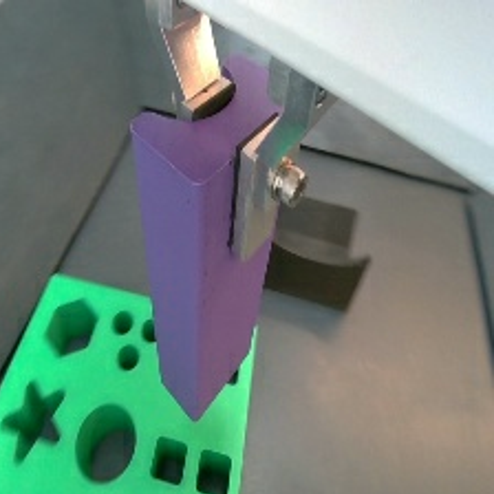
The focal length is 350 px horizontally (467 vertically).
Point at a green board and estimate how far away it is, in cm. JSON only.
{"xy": [80, 448], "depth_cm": 31.2}
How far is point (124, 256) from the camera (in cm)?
46.5
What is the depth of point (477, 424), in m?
0.36
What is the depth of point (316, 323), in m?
0.42
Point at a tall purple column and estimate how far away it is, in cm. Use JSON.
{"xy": [206, 301], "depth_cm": 15.7}
